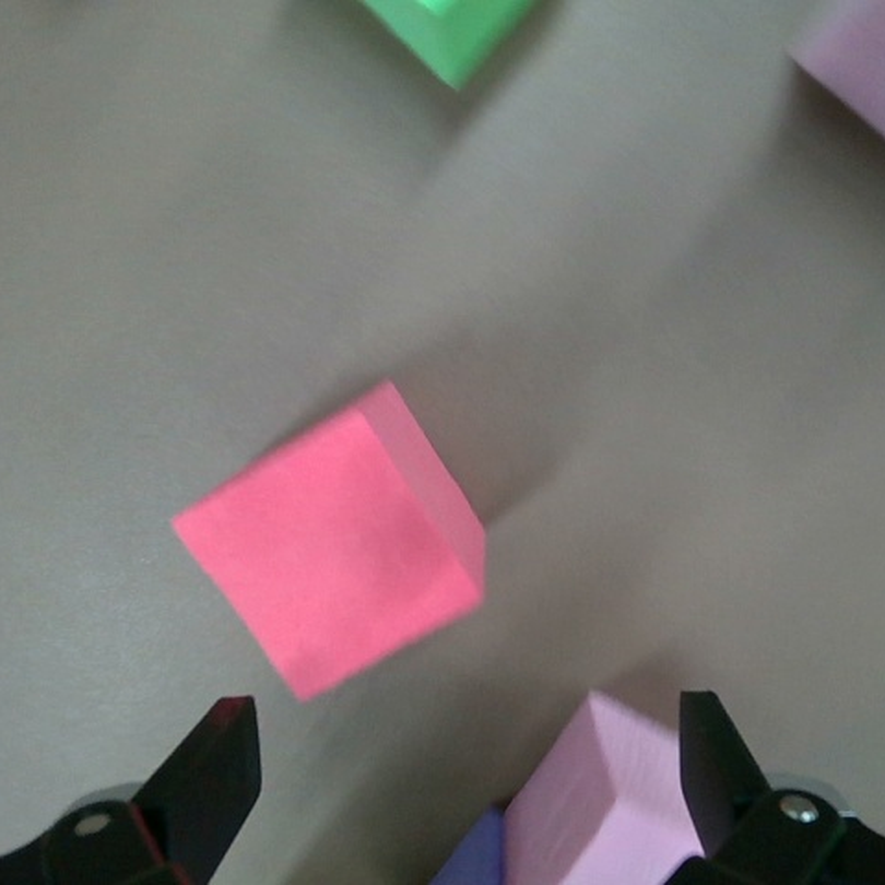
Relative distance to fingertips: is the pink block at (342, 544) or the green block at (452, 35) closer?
the pink block
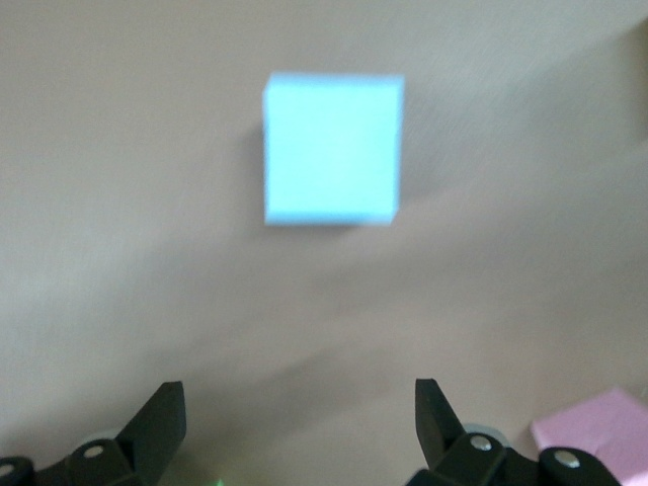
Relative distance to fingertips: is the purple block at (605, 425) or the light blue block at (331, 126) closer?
the light blue block
